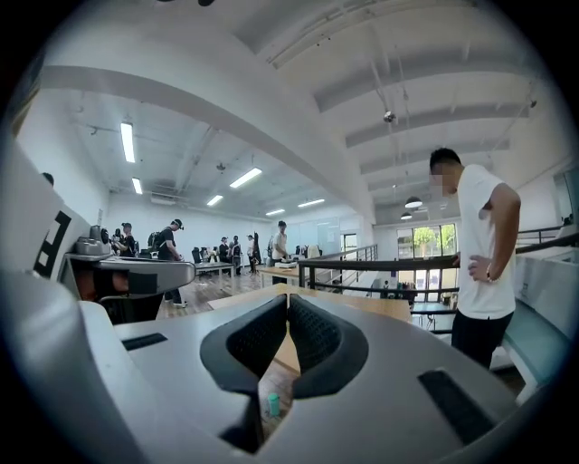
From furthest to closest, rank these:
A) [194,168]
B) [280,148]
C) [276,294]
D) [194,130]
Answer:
[194,168]
[194,130]
[280,148]
[276,294]

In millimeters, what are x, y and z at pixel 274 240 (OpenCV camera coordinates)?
(-300, 311, 3043)

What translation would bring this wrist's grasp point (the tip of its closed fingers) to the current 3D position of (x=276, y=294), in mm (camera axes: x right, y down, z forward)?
(-92, 526, 998)

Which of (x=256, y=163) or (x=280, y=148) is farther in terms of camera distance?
(x=256, y=163)

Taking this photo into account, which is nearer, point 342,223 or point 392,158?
point 392,158

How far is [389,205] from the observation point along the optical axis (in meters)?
6.11

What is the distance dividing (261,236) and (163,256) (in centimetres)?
509.3

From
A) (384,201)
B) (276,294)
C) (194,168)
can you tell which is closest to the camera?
(276,294)

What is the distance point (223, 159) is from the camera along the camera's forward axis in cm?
371.0

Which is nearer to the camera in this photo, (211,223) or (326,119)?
(326,119)

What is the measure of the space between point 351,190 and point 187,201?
646.9 centimetres

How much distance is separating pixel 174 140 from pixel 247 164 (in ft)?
7.41

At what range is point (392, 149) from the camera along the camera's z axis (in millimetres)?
3321

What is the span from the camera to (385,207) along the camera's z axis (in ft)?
20.28

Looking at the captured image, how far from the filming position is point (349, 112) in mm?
2402

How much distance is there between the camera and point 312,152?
1780 millimetres

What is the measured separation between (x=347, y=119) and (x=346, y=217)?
166.68 inches

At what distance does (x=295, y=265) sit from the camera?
2608 mm

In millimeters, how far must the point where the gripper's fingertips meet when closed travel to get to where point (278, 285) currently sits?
1378

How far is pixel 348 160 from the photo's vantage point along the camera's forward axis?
3420mm

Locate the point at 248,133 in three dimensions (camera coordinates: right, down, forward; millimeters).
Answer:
(-366, -860, 1097)

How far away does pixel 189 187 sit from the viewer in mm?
5139

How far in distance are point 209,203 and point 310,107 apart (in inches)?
202.12

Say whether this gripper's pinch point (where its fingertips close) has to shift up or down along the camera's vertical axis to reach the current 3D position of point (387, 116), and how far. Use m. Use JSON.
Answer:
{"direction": "up", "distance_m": 1.739}

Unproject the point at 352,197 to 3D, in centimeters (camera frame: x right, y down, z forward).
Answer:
(162.1, -74.5, 321.1)

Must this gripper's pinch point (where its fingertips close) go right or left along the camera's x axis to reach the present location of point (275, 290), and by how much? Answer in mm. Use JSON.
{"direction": "left", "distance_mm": 110}

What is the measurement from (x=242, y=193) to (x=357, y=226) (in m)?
5.64
